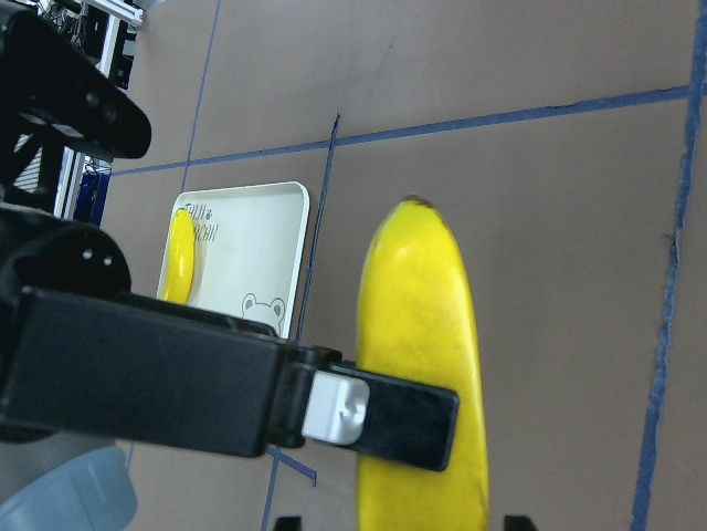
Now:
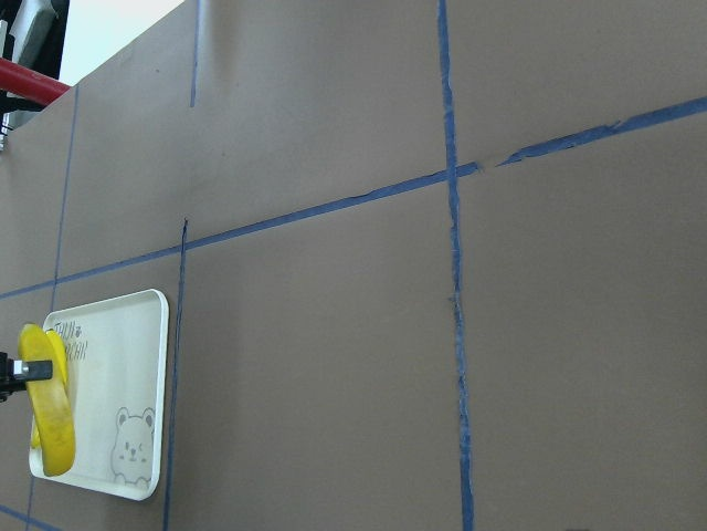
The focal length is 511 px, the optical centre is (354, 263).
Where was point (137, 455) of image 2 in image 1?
hidden
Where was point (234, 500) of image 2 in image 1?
hidden
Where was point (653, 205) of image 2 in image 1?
out of view
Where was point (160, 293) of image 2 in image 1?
[303, 187]
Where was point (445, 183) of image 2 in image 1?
[684, 100]
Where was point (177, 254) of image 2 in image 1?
[324, 150]
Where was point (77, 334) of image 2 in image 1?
[208, 217]
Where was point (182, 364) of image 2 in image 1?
[319, 261]
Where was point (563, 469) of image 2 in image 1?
out of view
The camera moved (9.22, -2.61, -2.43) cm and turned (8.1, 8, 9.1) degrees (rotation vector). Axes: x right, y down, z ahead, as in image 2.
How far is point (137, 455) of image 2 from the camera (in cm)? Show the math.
Match in image 1: hidden, so can't triangulate
Estimated depth ≈ 67.0 cm
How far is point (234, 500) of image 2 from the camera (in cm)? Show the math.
Match in image 1: hidden, so can't triangulate
Estimated depth ≈ 54.7 cm
